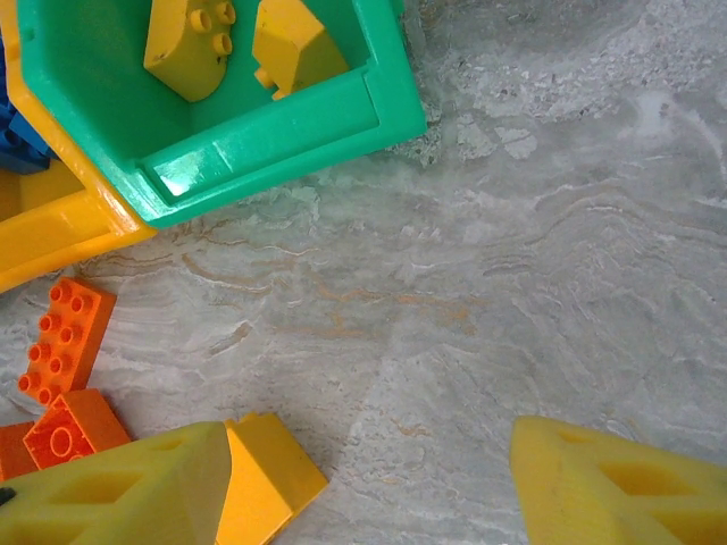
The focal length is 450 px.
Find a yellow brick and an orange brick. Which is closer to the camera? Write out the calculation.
Yellow brick: at (267, 477), depth ≈ 15.6 cm
Orange brick: at (66, 338), depth ≈ 21.9 cm
Depths: 15.6 < 21.9
Closer: yellow brick
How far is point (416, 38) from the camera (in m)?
0.191
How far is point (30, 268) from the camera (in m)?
0.203
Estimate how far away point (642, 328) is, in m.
0.152
